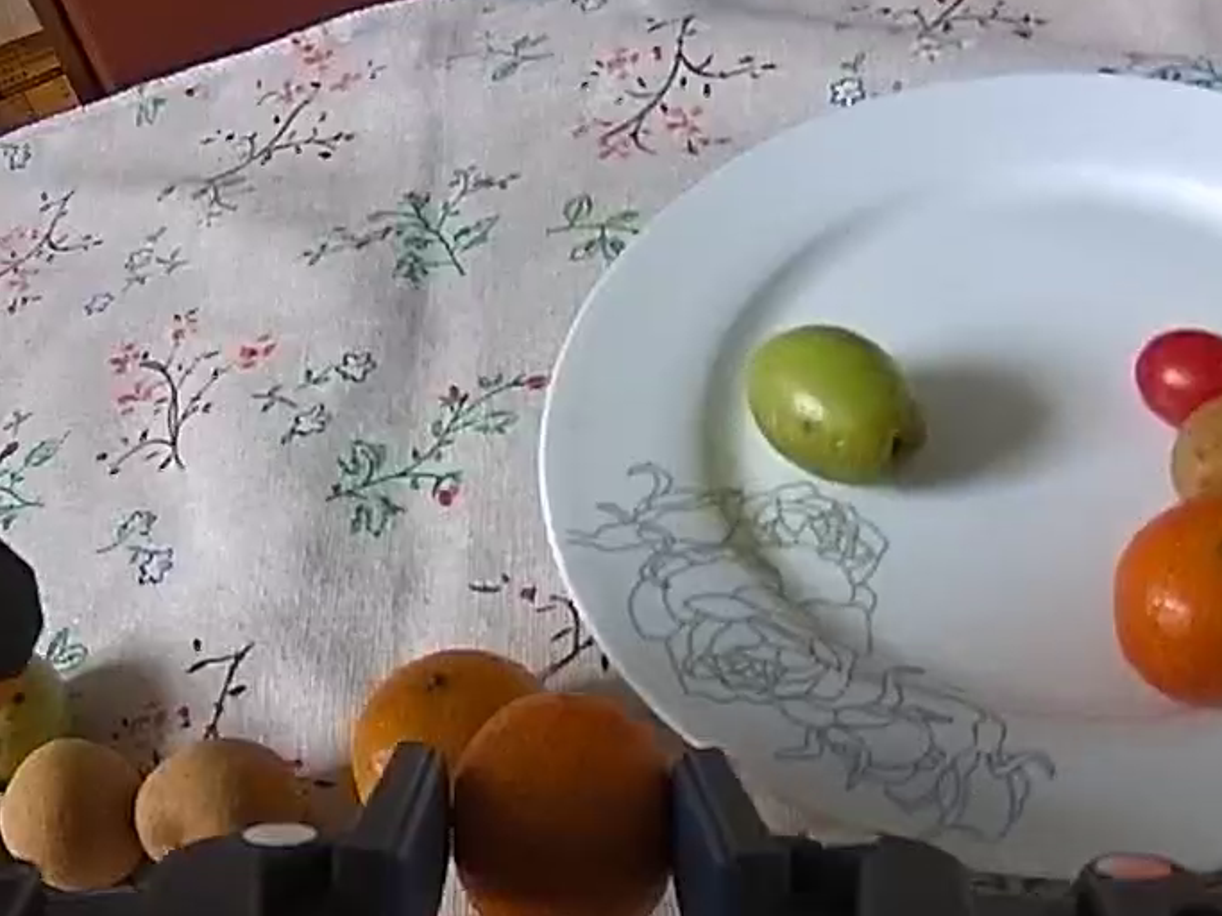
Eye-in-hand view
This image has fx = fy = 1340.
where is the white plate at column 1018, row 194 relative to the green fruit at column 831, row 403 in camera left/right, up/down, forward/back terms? 58 mm right, 51 mm up and 58 mm forward
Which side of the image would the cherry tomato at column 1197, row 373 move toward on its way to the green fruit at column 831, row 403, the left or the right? Left
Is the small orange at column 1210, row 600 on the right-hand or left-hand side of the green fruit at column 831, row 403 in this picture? Right
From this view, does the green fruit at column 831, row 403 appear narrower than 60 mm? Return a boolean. True
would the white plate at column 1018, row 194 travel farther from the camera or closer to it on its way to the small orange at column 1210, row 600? Closer
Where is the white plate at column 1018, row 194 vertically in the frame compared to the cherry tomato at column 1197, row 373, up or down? Up
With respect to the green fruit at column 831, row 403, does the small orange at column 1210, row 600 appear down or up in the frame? Down
